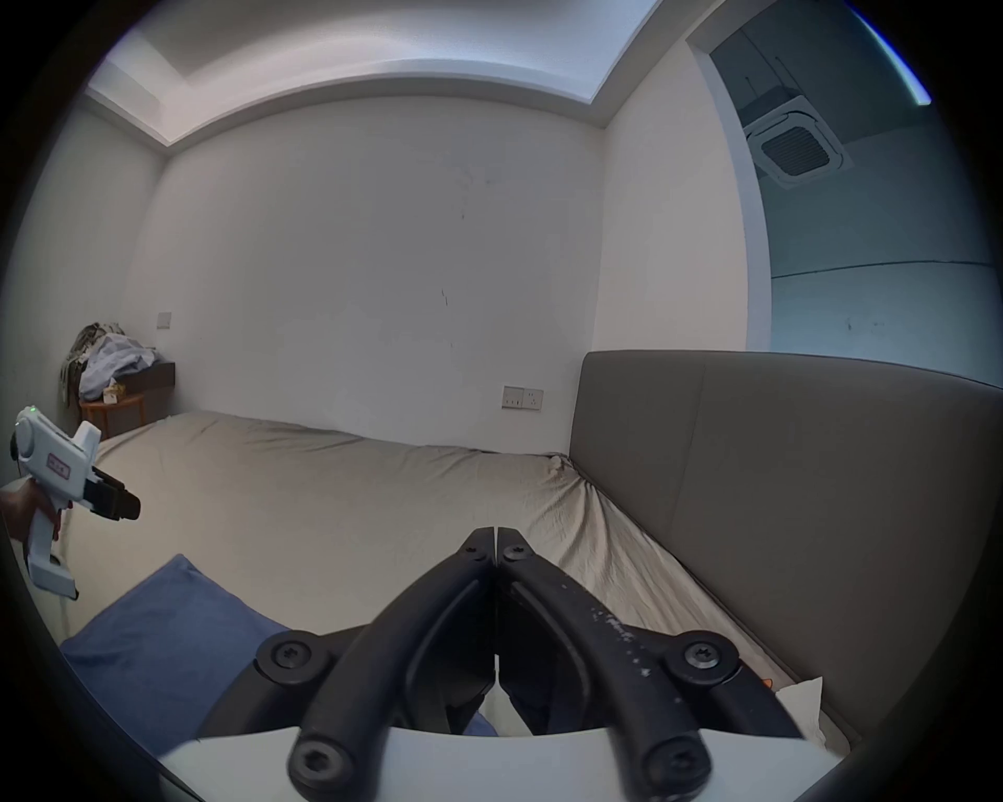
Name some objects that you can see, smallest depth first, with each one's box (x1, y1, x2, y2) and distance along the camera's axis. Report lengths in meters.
white wall socket: [501, 386, 524, 408], 1.293 m
white wall socket: [522, 388, 543, 411], 1.306 m

